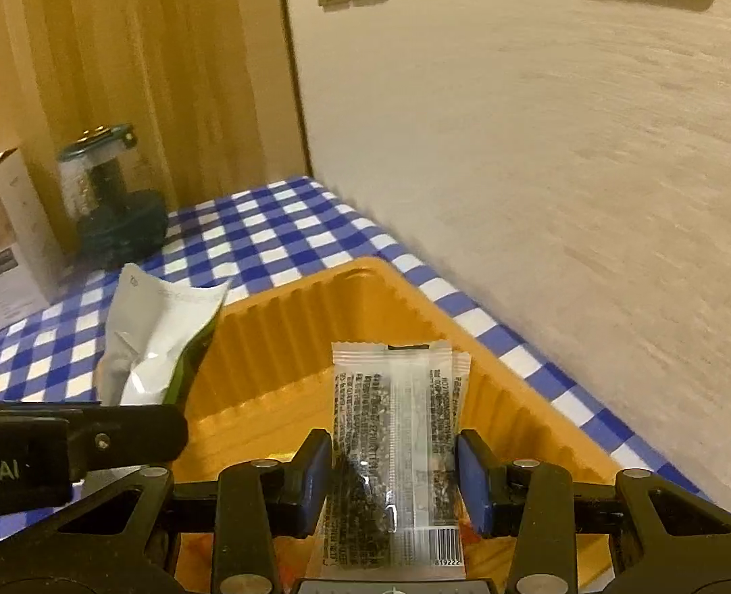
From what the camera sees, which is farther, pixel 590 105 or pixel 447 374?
pixel 590 105

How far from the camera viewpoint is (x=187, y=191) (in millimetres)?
699

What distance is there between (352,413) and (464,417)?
0.15 m

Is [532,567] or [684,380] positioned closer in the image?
[532,567]

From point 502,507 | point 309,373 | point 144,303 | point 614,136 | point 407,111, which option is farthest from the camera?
point 407,111

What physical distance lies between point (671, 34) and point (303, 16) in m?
0.53

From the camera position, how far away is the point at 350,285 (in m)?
0.37

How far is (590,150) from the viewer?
0.827ft

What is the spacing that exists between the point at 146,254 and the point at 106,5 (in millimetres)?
347

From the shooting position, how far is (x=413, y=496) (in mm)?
130

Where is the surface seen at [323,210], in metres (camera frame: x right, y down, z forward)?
(-0.053, -0.109, 0.629)

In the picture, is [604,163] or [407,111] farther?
[407,111]

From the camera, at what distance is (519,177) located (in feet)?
1.05

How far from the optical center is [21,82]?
517mm

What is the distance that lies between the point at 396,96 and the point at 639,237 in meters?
0.28

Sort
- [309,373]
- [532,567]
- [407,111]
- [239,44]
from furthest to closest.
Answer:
[239,44]
[407,111]
[309,373]
[532,567]

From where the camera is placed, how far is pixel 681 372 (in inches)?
9.19

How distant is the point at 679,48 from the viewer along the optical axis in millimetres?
173

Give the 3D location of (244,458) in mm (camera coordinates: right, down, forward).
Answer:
(-80, 104, 312)

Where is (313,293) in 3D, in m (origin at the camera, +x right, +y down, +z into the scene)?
(-0.037, -0.003, 0.360)

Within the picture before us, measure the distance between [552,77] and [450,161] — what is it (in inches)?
5.68

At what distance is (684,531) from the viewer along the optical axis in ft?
0.22

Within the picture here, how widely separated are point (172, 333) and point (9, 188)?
1.661ft
